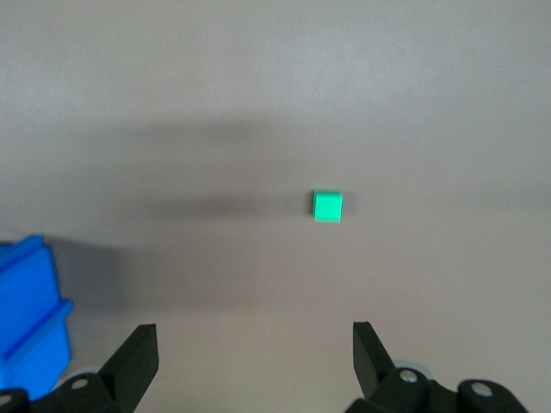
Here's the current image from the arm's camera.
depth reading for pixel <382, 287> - 0.523 meters.
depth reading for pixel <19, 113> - 0.451 meters.
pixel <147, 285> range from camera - 0.533 meters.
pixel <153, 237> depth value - 0.506 meters.
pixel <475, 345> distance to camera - 0.554 meters.
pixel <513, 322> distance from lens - 0.537 meters.
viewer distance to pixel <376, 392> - 0.098 meters.
